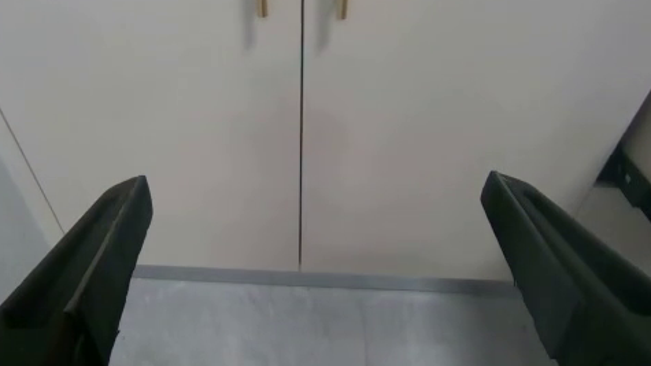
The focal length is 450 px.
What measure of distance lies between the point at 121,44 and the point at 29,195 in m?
0.32

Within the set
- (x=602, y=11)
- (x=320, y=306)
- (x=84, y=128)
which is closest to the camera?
(x=602, y=11)

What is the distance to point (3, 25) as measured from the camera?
47.8cm

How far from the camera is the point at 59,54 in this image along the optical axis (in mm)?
503

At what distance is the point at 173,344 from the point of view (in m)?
0.78

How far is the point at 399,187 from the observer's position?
0.65 meters

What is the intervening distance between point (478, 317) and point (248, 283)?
1.469 feet

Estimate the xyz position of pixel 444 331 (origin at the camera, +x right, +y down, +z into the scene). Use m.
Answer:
(0.219, 0.276, 0.836)

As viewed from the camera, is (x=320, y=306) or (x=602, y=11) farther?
(x=320, y=306)

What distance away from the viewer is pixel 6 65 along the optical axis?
0.51 m

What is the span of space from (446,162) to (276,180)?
0.24 m

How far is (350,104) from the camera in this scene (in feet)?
1.84

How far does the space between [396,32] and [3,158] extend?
0.56m

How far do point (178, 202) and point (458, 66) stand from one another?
429mm

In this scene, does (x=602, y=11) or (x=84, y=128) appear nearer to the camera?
(x=602, y=11)

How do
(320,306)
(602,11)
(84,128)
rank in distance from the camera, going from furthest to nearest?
1. (320,306)
2. (84,128)
3. (602,11)

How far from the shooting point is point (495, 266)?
0.78 meters

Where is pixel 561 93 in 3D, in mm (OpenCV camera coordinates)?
(275, -104, 557)

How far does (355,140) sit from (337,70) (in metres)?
0.10

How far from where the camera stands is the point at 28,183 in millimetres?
633

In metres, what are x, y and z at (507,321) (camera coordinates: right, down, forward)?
(0.341, 0.262, 0.858)

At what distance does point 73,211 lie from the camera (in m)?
0.68

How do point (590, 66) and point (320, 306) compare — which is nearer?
point (590, 66)
